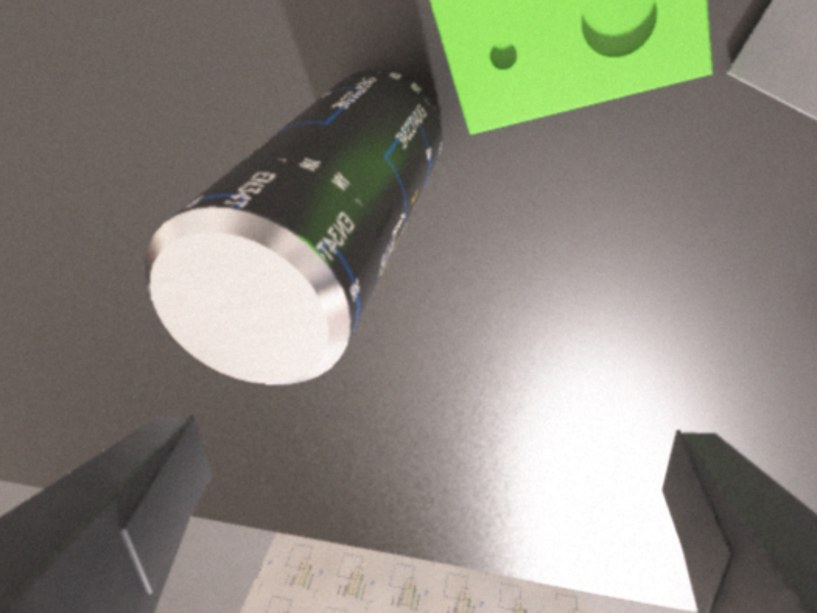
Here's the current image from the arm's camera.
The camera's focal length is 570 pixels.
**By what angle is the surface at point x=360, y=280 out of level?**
90°

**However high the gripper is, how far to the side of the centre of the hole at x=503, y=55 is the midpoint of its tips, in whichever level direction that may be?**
4.1 centimeters

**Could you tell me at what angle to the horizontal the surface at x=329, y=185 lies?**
90°

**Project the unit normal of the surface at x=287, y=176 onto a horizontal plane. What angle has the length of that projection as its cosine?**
0°

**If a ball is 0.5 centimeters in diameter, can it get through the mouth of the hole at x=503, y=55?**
yes

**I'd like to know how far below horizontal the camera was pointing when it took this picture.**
51°

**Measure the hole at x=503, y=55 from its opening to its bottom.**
0.4 centimeters

